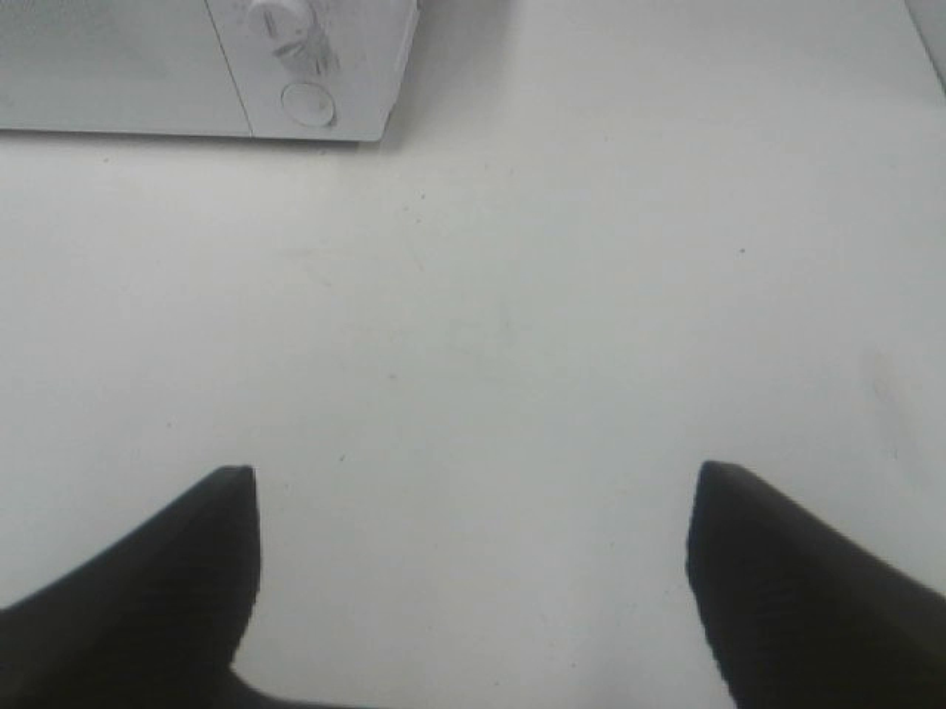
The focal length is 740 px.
(1) Would the round control at 306,102 make it through a 1.4 cm-wide passage?
Solution: no
